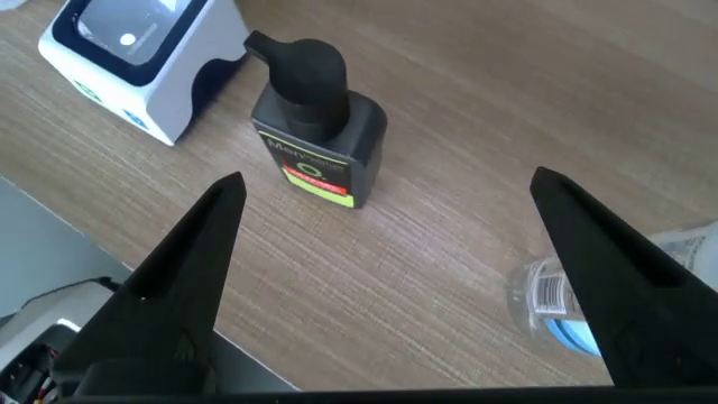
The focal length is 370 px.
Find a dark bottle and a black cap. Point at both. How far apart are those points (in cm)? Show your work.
Dark bottle: pixel (320, 124), depth ≈ 16.4 cm
Black cap: pixel (305, 62), depth ≈ 15.2 cm
Gap in the image plane ≈ 2.4 cm
Depth gap = 16.4 − 15.2 = 1.2 cm
Straight-line distance = √(gap in the image plane² + depth gap²) = √(2.4² + 1.2²) = 2.7 cm
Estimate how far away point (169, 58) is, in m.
0.242
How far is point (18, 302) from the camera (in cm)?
81.6
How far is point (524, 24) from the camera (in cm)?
31.9
